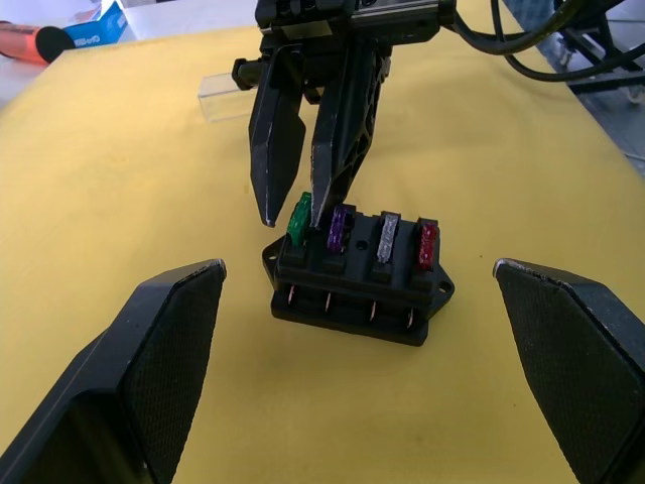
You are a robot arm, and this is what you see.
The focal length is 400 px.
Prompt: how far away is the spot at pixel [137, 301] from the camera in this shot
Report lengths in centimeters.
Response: About 7.2 centimeters.

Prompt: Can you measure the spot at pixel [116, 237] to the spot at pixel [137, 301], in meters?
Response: About 0.187 meters.

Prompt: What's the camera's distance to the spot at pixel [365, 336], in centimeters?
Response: About 16.6 centimeters.

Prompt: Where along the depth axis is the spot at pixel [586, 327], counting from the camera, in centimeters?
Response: About 6.8 centimeters.

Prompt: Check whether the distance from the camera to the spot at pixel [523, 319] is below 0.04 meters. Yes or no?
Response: No.

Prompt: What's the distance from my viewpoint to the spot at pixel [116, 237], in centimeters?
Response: About 23.7 centimeters.

